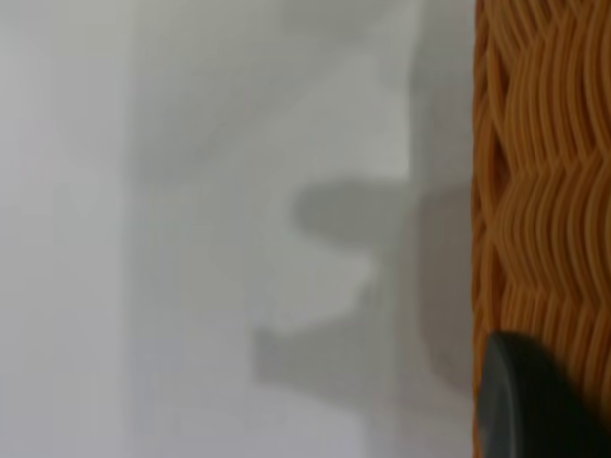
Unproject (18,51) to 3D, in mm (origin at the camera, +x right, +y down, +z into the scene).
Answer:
(-146, -91, 316)

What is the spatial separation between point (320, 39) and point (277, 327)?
142 mm

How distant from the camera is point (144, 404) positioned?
12.25 inches

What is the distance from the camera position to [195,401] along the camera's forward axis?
307 millimetres

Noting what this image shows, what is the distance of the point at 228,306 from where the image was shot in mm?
304

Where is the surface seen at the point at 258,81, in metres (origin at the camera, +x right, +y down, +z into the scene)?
(-0.023, -0.072, 0.300)

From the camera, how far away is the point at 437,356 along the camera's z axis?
290 millimetres

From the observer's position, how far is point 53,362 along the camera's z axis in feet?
1.041

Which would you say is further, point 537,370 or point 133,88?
point 133,88

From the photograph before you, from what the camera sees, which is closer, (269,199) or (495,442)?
(495,442)

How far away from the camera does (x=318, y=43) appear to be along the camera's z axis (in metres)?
0.295

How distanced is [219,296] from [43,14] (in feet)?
0.554

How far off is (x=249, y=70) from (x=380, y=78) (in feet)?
0.209

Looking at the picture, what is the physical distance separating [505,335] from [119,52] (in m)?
0.253

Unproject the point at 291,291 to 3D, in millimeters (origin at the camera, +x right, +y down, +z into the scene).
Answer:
(-7, 31, 297)

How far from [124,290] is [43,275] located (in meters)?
0.044

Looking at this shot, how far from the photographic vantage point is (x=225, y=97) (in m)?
0.303

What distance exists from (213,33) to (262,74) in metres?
0.032

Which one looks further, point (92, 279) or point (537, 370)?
point (92, 279)

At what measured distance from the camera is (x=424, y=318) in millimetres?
291

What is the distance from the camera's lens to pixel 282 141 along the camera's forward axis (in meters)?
0.297
